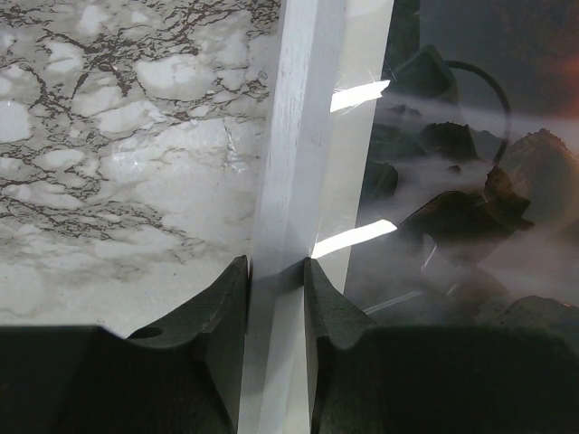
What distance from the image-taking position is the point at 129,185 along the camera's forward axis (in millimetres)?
192

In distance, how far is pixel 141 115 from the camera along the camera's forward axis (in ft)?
0.609

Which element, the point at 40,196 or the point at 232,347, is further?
the point at 40,196

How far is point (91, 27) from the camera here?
0.177m

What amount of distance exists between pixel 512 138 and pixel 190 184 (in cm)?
17.4

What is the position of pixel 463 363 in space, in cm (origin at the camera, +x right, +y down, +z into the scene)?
(1.5, 1.3, 3.2)

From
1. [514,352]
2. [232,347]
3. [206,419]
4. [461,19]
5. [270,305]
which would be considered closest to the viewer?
[514,352]

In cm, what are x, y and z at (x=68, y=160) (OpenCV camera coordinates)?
(-12.0, -3.3, 18.8)

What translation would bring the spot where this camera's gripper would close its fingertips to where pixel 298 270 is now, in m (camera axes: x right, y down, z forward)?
(0.009, 0.002, 0.002)

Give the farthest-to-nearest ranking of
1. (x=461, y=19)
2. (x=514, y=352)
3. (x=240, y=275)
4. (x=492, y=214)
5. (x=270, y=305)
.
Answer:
(x=492, y=214) → (x=461, y=19) → (x=270, y=305) → (x=240, y=275) → (x=514, y=352)

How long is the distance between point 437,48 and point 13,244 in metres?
0.250

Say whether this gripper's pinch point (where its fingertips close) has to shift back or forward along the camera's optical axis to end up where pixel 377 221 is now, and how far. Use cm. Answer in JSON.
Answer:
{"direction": "forward", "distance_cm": 4.3}

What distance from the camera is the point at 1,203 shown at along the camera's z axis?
0.191 meters

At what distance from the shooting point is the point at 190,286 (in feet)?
0.670

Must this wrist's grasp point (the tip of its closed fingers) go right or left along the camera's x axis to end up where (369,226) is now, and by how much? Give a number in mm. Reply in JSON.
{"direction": "right", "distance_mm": 48}

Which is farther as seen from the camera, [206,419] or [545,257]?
[545,257]

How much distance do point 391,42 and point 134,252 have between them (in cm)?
17.7

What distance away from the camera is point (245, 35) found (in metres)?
0.180

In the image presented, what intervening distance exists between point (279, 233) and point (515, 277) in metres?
0.149

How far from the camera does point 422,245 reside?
0.196 m

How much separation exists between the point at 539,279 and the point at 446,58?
0.440ft

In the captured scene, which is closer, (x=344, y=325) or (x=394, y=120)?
(x=344, y=325)

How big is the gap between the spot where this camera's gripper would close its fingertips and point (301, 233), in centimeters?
1.7

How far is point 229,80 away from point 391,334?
177 mm

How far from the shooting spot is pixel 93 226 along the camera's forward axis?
196 mm

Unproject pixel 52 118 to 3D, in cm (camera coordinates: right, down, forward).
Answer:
(-12.6, -5.4, 18.4)

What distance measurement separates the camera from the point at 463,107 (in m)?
0.182
